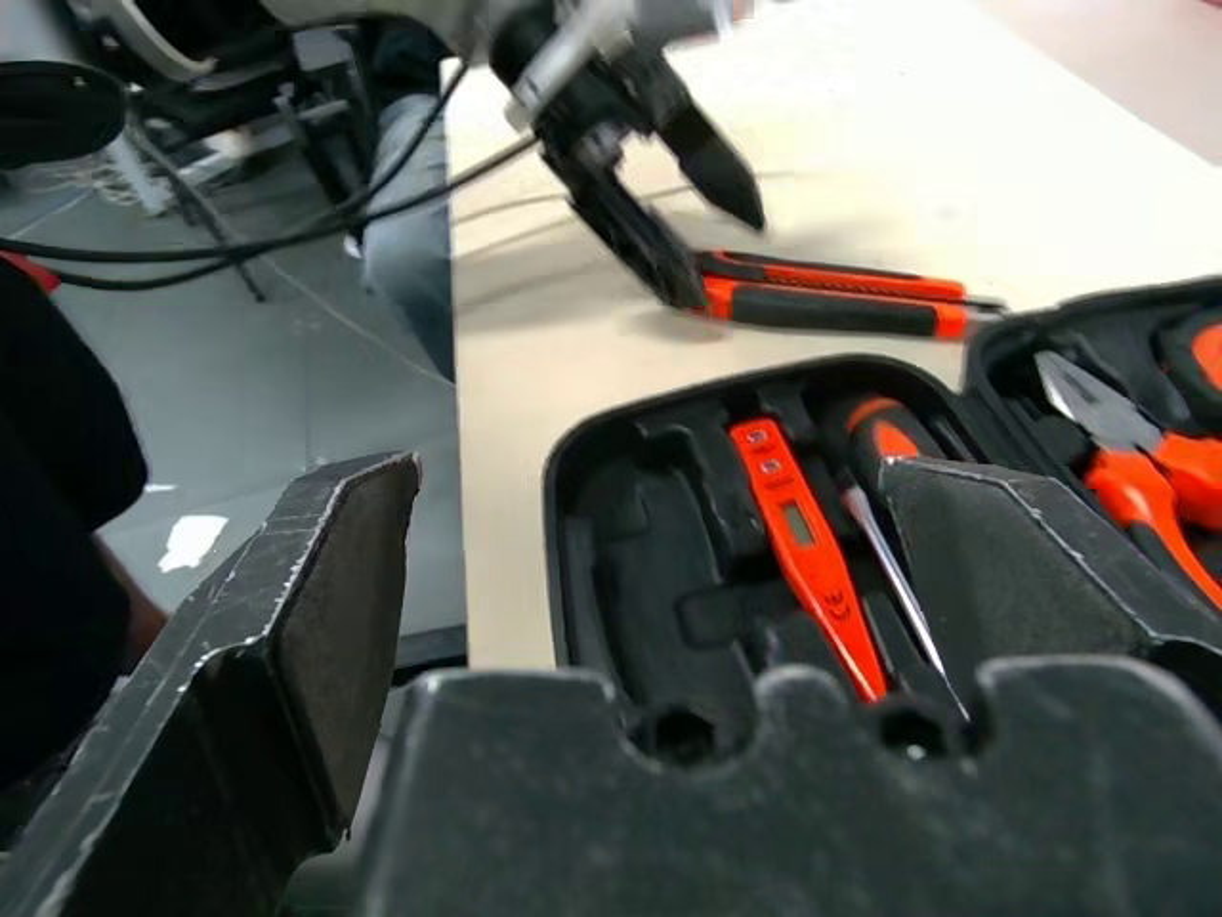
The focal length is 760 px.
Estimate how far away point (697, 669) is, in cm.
21.7
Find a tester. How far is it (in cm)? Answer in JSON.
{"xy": [802, 535], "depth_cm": 23.4}
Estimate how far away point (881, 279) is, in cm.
31.6
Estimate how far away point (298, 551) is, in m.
0.067
